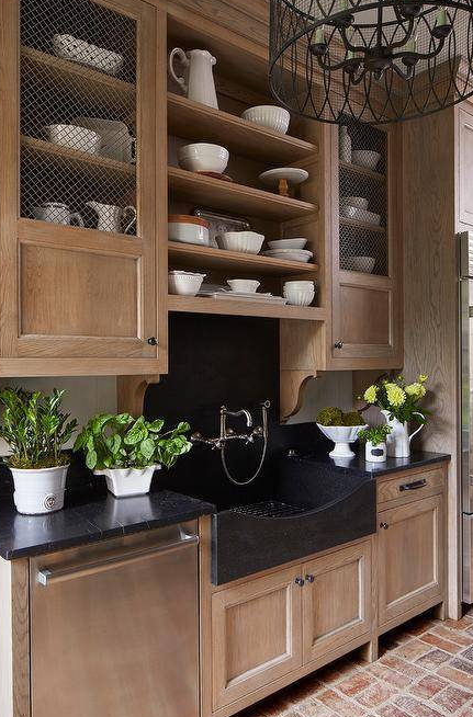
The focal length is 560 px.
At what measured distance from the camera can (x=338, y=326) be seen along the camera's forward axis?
8.48ft

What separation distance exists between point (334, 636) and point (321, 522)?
0.50 metres

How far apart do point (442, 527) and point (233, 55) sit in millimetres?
2370

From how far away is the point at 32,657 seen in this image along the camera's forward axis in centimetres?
148

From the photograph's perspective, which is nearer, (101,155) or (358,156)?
(101,155)

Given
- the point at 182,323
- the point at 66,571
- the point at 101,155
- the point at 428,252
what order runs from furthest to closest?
the point at 428,252 → the point at 182,323 → the point at 101,155 → the point at 66,571

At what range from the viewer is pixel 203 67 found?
7.05 feet

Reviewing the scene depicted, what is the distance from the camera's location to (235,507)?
2550 mm

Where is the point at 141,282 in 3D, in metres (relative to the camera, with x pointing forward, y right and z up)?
(1.89, -0.32, 0.26)

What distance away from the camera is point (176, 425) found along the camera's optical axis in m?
2.34

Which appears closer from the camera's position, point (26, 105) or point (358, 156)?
point (26, 105)

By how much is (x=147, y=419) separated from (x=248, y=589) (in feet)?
2.44

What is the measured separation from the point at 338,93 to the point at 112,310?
5.34 feet

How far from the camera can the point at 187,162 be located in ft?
7.14

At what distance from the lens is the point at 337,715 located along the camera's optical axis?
6.70ft

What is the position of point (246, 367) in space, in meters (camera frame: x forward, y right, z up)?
(2.60, 0.05, -0.04)

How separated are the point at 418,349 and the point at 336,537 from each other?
3.74 feet

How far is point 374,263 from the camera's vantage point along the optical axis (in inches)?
111

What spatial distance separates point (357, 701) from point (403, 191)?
7.70 ft

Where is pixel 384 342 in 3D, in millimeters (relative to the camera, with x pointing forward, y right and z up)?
(2847, 751, 81)

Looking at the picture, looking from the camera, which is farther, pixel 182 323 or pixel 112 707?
pixel 182 323

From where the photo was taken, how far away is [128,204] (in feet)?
6.23

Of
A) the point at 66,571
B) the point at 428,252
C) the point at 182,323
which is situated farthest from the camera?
the point at 428,252
